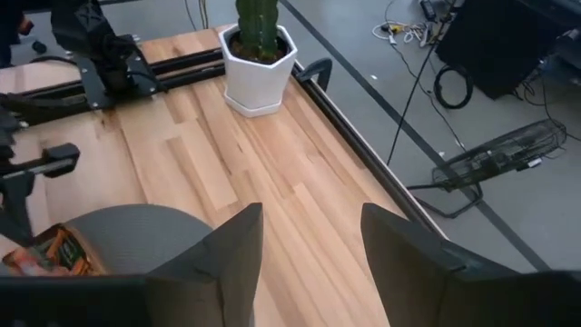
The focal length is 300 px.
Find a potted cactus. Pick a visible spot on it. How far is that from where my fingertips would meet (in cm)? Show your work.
Where the fingertips would meet: at (316, 215), depth: about 10.9 cm
Potted cactus: at (257, 49), depth: about 51.5 cm
Forward = object depth - fingertip depth = 51.5 - 10.9 = 40.6 cm
Right of the fingertips: about -6.4 cm
Down from the fingertips: about -22.1 cm
Distance = sqrt(forward^2 + right^2 + down^2) = sqrt(40.6^2 + (-6.4)^2 + (-22.1)^2) = 46.7 cm
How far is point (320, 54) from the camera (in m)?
2.15
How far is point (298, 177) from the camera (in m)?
0.55
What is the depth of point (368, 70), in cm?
211.1
